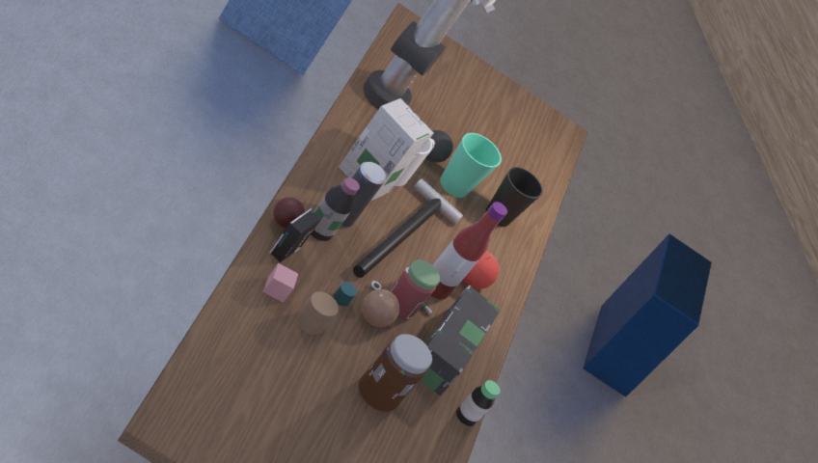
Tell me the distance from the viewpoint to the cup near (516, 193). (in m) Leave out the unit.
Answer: 3.07
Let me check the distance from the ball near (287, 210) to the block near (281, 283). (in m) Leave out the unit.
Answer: 0.17
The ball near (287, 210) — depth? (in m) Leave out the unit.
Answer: 2.77
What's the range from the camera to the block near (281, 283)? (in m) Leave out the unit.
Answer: 2.66
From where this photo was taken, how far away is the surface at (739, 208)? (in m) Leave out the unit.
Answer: 5.29
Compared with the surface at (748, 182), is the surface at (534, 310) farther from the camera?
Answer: No
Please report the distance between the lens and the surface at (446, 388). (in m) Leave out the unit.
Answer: 2.72
